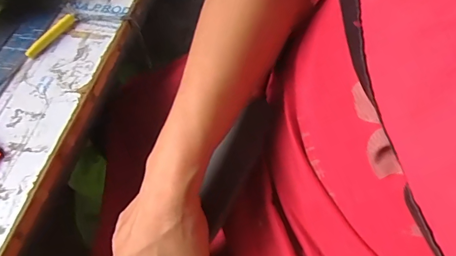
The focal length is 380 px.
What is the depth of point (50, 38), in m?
0.441
